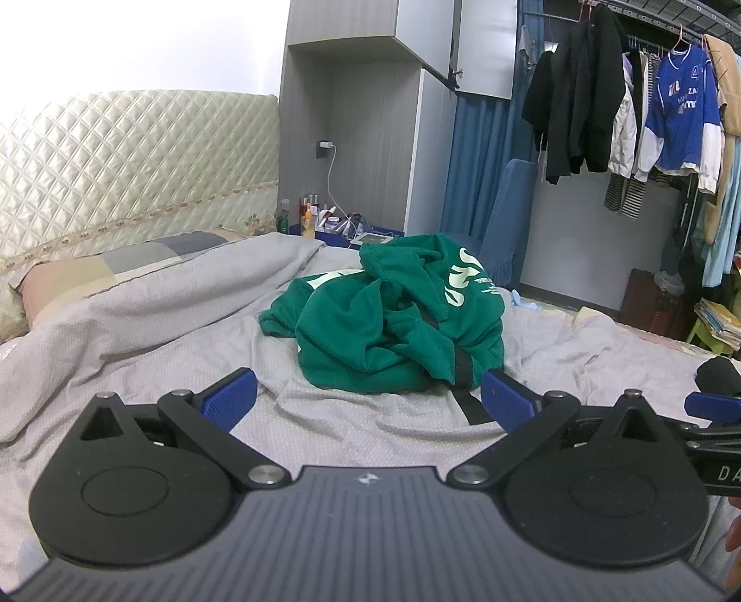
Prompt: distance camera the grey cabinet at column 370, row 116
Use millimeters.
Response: It's about 1531 millimeters away.

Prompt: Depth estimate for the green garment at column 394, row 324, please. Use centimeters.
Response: It's about 57.9 centimeters away.

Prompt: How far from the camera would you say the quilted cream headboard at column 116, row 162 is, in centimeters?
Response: Looks like 70.3 centimeters.

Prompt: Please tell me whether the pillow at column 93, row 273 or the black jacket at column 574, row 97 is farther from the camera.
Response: My answer is the black jacket.

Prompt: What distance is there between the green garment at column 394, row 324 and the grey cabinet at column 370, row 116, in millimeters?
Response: Roughly 1314 millimeters in a straight line.

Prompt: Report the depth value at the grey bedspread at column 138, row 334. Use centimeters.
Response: About 51.9 centimeters from the camera.

